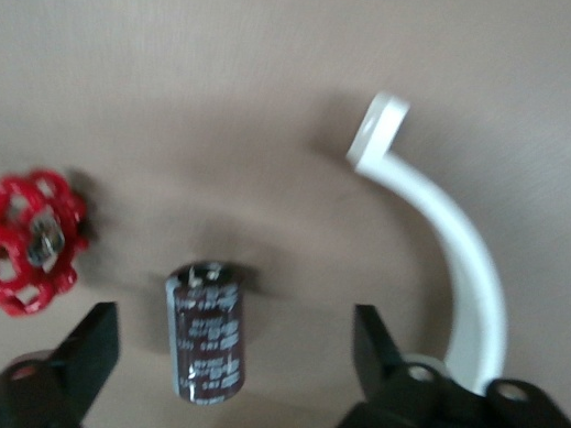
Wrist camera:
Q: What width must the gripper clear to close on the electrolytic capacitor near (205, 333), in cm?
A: about 2.7 cm
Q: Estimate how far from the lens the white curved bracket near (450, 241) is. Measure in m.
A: about 0.157 m
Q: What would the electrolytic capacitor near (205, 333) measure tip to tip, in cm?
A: about 5.4 cm
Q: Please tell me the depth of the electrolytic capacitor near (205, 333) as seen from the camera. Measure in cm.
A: about 15.6 cm
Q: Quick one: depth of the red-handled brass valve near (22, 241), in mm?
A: about 136 mm
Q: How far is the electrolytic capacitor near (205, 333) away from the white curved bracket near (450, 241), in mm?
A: about 97 mm
